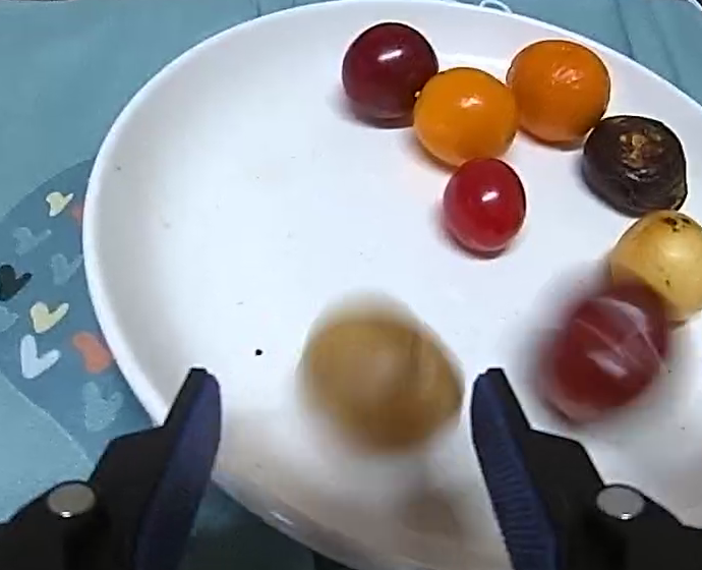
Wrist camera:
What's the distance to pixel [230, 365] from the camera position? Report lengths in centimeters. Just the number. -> 17.0
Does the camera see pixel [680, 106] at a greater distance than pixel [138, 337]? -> yes
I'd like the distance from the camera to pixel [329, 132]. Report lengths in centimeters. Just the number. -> 24.2
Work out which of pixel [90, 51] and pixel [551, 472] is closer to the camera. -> pixel [551, 472]
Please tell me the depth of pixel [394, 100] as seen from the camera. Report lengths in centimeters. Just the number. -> 23.5
